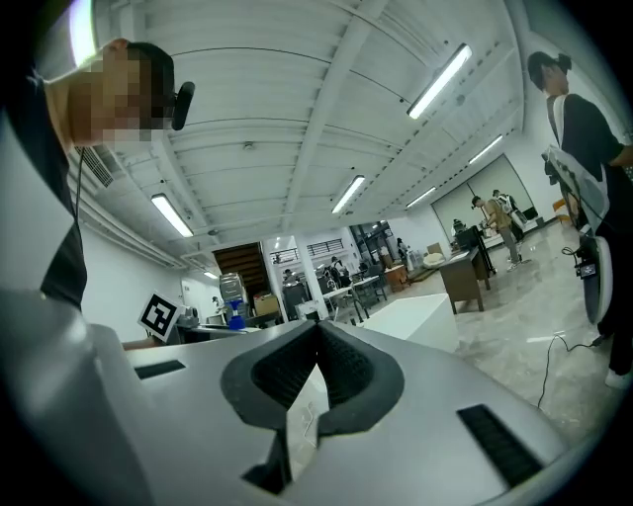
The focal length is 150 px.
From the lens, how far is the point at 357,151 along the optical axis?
2.225 meters

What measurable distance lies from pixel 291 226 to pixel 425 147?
12.506ft

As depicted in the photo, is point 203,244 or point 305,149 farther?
point 203,244

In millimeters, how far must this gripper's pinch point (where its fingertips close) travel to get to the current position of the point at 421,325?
1264

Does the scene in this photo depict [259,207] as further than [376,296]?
No

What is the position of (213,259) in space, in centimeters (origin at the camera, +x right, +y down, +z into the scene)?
(-308.1, 32.8, 384.8)

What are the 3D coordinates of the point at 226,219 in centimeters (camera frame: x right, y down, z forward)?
(-197.7, -61.5, 291.5)

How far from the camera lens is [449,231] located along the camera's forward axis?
4.495 metres

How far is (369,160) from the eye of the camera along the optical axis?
2512mm

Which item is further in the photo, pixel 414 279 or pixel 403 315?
pixel 414 279

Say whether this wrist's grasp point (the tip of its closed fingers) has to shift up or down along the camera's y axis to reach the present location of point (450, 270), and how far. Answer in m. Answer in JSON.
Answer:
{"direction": "down", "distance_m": 0.251}

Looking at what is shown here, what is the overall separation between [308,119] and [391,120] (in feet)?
4.150

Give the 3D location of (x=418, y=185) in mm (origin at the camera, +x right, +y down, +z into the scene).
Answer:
(3141, -1973, 3965)

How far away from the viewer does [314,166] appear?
2.332 meters

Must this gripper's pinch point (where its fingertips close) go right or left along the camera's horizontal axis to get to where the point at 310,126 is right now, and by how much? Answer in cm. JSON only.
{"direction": "left", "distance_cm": 9.5}

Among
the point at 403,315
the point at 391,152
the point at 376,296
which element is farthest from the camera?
the point at 376,296

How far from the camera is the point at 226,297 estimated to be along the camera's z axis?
3227mm

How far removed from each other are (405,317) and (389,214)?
4.894 metres

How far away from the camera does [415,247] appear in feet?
18.541

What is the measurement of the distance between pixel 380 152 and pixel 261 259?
411.6 cm

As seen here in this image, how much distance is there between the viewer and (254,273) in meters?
4.543

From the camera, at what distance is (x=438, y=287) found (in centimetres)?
318.4

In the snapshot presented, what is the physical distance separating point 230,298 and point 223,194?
2458mm

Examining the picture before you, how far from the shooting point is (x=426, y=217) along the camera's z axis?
505.4 centimetres

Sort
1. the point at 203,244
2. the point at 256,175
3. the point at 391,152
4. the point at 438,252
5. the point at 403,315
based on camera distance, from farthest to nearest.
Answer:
the point at 438,252
the point at 203,244
the point at 391,152
the point at 256,175
the point at 403,315

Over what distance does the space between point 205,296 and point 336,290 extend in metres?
4.958

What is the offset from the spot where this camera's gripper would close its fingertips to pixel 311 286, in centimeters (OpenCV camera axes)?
(-18.0, 91.4, 363.0)
